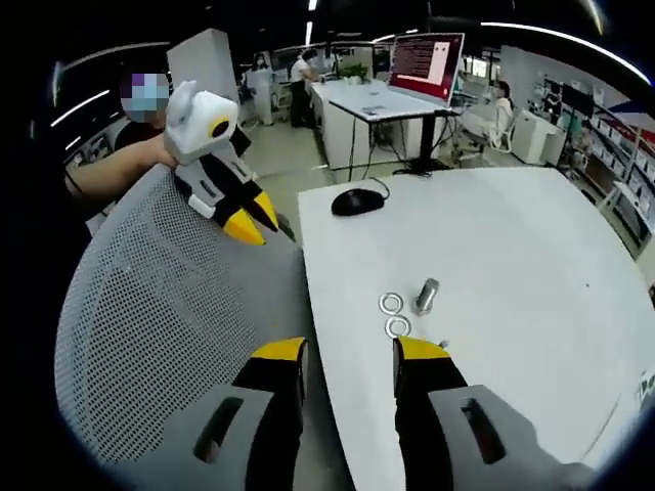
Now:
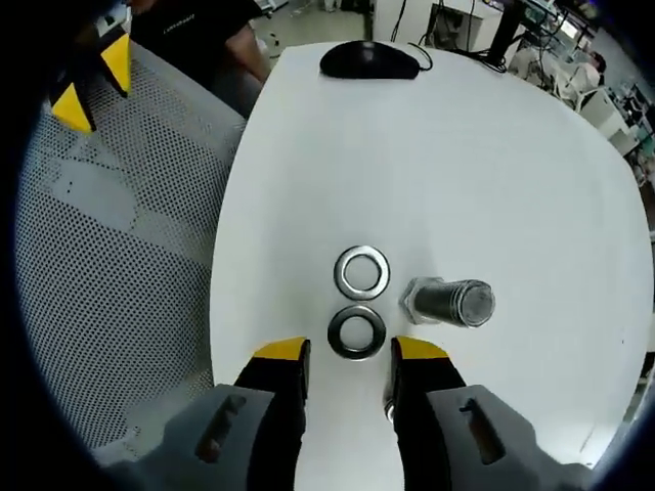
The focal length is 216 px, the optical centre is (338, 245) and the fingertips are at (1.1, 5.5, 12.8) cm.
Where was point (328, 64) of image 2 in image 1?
[336, 209]
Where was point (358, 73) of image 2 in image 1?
[354, 212]
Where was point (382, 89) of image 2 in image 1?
[369, 219]
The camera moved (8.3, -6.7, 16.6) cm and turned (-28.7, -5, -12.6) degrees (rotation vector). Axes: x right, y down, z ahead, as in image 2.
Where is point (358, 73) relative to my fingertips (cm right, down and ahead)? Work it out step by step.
Same point in image 1: (354, 212)
Lens distortion: too large to triangulate
Depth ≈ 17.6 cm
Right of the camera ≈ 2.2 cm
Down from the camera ≈ -18.5 cm
From the fingertips = (right, down, depth) − fingertips = (2.2, -18.5, 17.6) − (1.1, 5.5, 12.8) = (1.1, -24.0, 4.8) cm
Between the fingers? no
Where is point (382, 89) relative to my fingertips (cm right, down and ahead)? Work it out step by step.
Same point in image 1: (369, 219)
Lens distortion: too large to triangulate
Depth ≈ 17.9 cm
Right of the camera ≈ 4.6 cm
Down from the camera ≈ -16.3 cm
From the fingertips = (right, down, depth) − fingertips = (4.6, -16.3, 17.9) − (1.1, 5.5, 12.8) = (3.5, -21.8, 5.1) cm
Between the fingers? no
